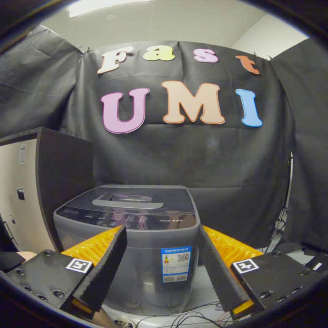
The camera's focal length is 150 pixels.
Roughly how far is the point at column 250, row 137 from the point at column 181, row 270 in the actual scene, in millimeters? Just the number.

815

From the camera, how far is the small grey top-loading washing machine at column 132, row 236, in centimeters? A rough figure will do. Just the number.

26

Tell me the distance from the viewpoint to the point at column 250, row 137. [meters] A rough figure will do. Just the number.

0.75

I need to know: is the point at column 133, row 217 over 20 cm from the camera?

Yes

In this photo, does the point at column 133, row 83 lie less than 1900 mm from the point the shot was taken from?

Yes

